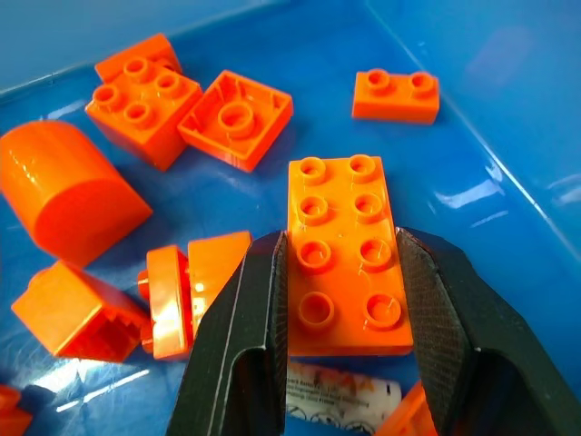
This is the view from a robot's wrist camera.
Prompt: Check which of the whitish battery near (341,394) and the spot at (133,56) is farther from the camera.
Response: The spot at (133,56)

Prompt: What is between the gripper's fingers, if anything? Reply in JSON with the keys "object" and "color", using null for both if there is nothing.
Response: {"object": "toy building brick", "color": "orange"}

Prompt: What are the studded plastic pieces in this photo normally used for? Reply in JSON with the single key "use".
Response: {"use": "snapping together to build toy models"}

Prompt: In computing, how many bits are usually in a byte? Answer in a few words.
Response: Eight bits

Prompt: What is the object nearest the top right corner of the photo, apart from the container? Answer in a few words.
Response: A small orange toy brick

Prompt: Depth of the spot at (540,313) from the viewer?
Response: 4.3 inches

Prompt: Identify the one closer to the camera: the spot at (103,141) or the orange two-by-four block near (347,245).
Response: The orange two-by-four block near (347,245)

